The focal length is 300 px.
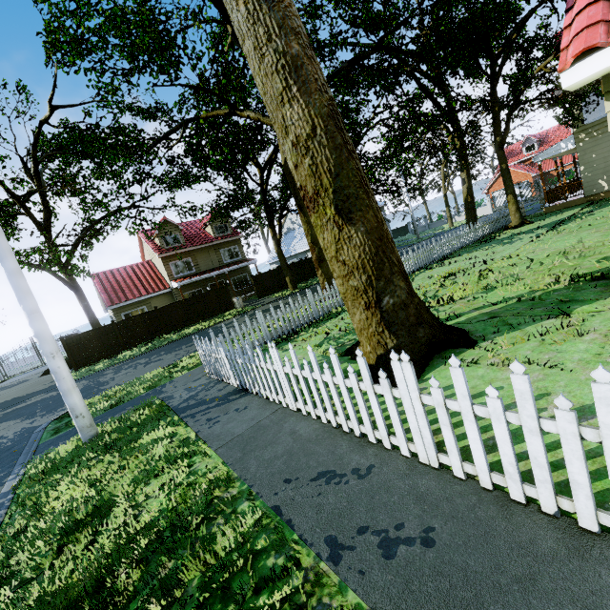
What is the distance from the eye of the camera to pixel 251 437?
434 centimetres

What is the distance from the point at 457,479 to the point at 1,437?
12.7 metres

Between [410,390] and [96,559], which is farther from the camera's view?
[96,559]

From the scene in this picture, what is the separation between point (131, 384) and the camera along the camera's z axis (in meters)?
10.1

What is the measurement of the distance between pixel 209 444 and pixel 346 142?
16.1 ft

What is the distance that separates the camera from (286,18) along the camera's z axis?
168 inches

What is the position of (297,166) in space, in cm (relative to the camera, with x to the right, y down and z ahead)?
(-11, -212, 466)

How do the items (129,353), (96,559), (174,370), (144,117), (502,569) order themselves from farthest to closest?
(144,117), (129,353), (174,370), (96,559), (502,569)

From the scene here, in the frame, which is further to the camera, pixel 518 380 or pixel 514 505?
pixel 514 505

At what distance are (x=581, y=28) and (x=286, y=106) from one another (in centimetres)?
387

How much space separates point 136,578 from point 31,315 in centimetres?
545

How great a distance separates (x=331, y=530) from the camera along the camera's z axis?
8.16 ft

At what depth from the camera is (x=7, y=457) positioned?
24.1ft

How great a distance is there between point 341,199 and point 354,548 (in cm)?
401

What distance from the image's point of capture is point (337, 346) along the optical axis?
6.89 m

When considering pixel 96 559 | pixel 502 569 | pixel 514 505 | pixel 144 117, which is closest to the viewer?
pixel 502 569

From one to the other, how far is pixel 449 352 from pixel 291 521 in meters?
3.32

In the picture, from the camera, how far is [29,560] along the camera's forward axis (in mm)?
3281

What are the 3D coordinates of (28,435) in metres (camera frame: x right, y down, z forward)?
(-7.84, 3.69, 8.64)

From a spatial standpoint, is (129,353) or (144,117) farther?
(144,117)

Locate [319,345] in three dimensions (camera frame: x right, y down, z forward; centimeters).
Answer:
(36, 99, 744)

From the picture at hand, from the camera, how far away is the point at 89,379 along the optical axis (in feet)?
48.1

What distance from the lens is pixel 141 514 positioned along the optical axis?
3.53m
